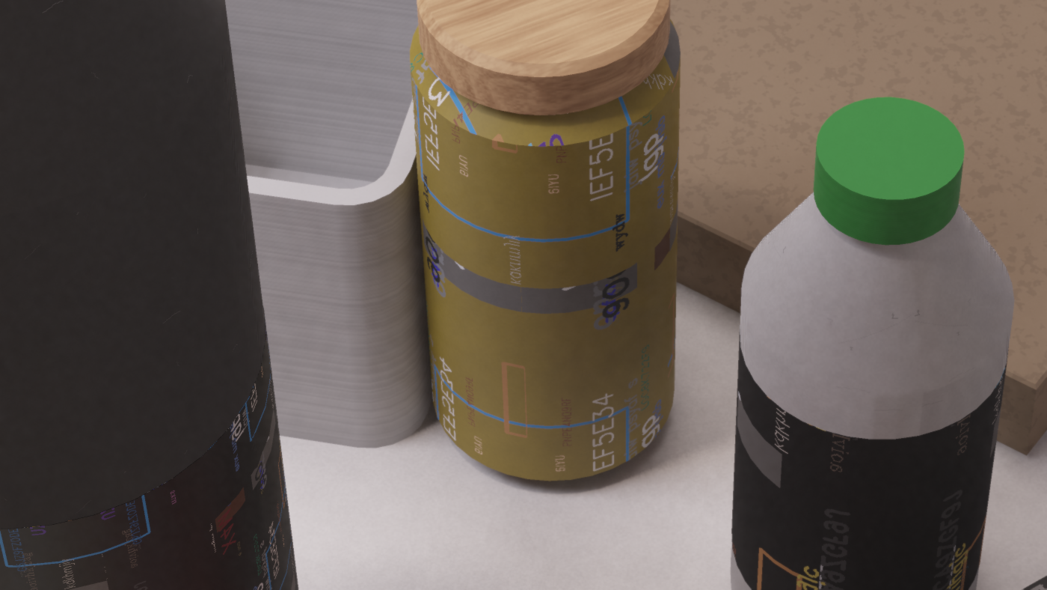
Tell me if the bottle at (870, 368) is nearer to the camera than 110 cm. Answer yes or no.
Answer: Yes
Depth reading at the point at (864, 189) in centimeters?
Answer: Around 62.1 cm
Does the point at (376, 186) sit beyond the 150 cm mark from the camera? Answer yes or no.
Answer: No
What's the range from the camera to the point at (680, 237) in centimeters?
Answer: Around 78.6 cm
i need the depth for the point at (713, 421)
Use centimeters.
Answer: Around 76.7 cm
Range to the point at (974, 211) in centimeters?
Answer: Around 77.9 cm
